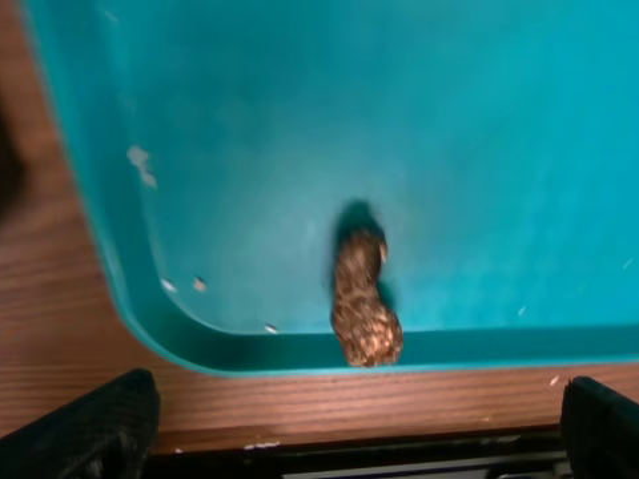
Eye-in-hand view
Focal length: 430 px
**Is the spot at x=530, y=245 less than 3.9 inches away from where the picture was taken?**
no

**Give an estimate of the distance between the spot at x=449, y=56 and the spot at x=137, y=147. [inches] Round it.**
5 inches

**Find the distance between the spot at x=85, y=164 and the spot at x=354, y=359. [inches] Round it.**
5 inches

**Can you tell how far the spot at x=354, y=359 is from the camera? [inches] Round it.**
8 inches

